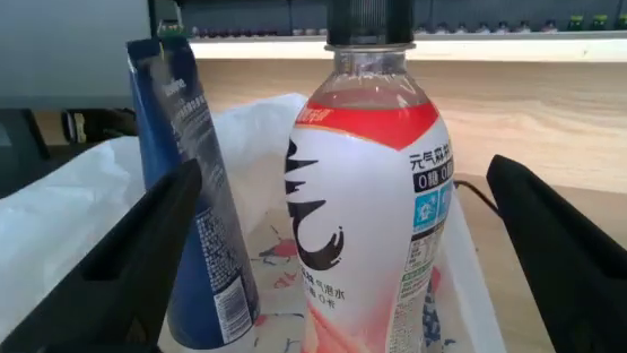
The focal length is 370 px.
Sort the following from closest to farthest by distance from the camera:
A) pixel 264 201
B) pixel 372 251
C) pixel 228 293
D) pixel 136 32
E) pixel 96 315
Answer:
pixel 96 315, pixel 372 251, pixel 228 293, pixel 264 201, pixel 136 32

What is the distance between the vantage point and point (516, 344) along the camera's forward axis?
245 mm

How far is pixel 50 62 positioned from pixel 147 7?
0.145 meters

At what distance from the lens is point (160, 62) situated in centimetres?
14.5

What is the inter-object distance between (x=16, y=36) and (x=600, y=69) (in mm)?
665

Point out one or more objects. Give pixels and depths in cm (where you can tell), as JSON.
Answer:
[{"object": "blue tube", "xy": [211, 243], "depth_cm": 18.1}, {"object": "bottle", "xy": [369, 196]}]

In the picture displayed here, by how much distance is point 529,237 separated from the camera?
0.101m

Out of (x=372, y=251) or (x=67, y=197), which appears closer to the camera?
(x=372, y=251)

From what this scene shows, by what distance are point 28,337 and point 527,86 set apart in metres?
0.486

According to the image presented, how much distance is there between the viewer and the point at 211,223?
181 millimetres

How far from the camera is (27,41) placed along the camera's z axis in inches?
17.44

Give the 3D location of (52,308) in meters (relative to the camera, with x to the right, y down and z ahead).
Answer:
(-0.048, 0.024, 0.068)

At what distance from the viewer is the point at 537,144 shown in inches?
17.41

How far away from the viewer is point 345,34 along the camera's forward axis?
0.374 ft

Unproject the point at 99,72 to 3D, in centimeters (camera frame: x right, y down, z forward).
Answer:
(-25.4, -12.3, 44.4)

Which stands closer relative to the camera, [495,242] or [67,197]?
[67,197]

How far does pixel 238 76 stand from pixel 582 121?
46.0 cm

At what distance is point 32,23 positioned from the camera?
0.436 m
